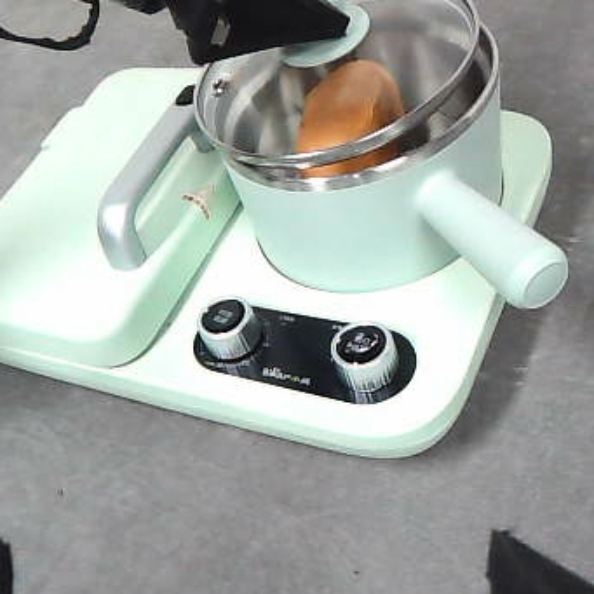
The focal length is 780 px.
| the orange-brown potato at (352, 110) side relative to gripper (left/right) | right |
| the orange-brown potato at (352, 110) range from camera | 422 mm |
